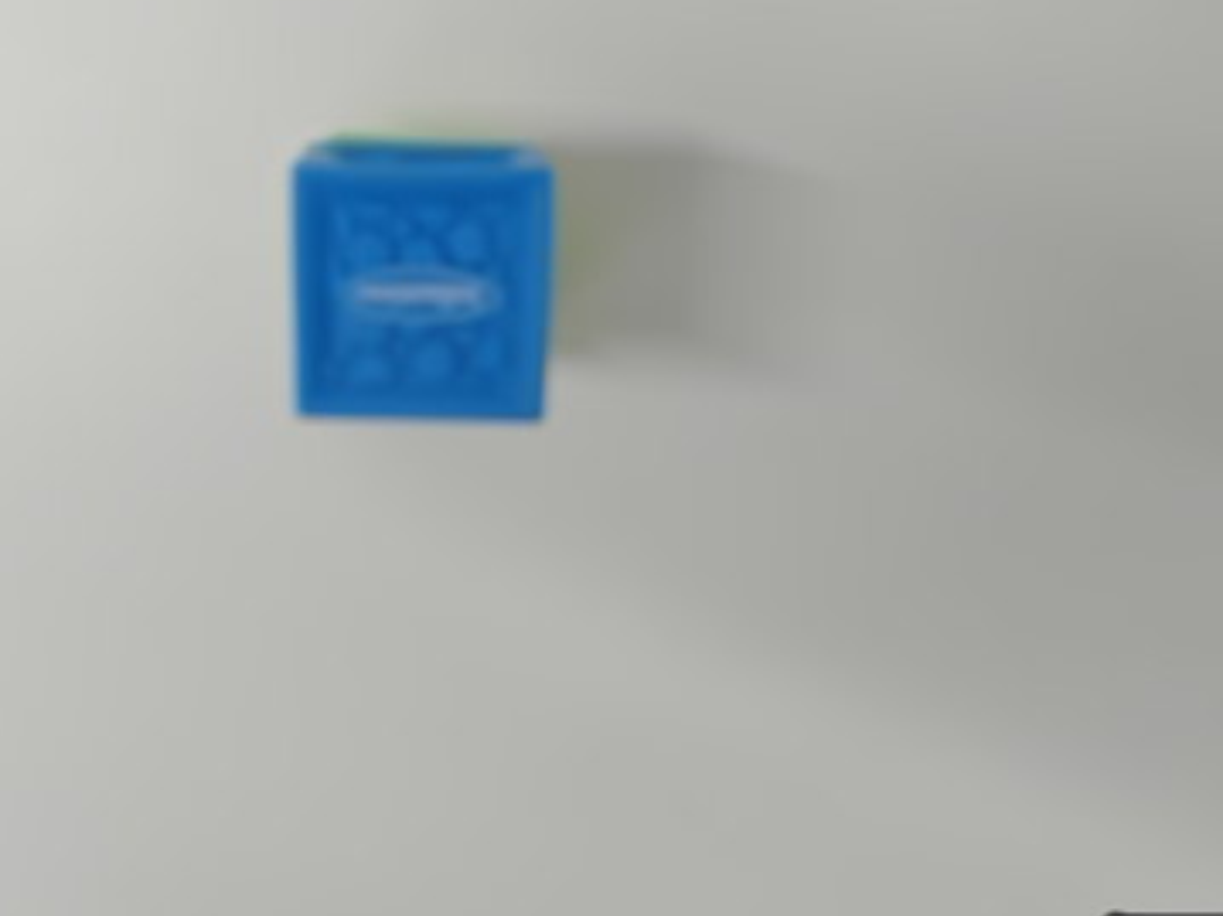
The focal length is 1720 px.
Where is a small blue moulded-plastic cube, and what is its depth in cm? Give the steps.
Position in the image: (420, 236)
Opposite edges: (298, 279), (550, 279)
Apparent span = 550 - 298 = 252 px
True span: about 5.2 cm
Distance = focal length * true span / apparent span = 1720 * 5.2 / 252 = 35.5 cm
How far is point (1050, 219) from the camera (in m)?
0.454
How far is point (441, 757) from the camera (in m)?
0.498
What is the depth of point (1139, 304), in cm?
46.0
